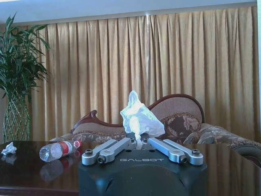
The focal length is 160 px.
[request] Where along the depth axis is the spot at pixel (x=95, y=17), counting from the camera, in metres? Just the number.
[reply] 2.532
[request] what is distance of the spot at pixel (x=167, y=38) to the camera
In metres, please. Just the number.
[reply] 2.538
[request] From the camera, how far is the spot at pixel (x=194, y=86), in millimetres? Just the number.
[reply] 2503
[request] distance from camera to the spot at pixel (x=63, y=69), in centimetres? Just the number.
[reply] 271.9
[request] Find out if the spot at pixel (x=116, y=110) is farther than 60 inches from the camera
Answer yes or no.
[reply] Yes
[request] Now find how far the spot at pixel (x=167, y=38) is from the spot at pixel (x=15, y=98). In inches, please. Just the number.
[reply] 92.8
